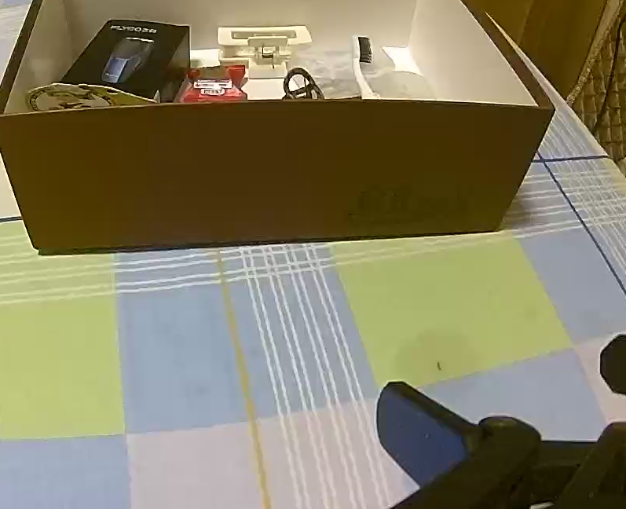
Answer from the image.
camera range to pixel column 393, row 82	0.506m
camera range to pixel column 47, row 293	0.356m
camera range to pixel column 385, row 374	0.352m
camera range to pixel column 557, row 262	0.429m
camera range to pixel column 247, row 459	0.306m
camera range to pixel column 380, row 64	0.510m
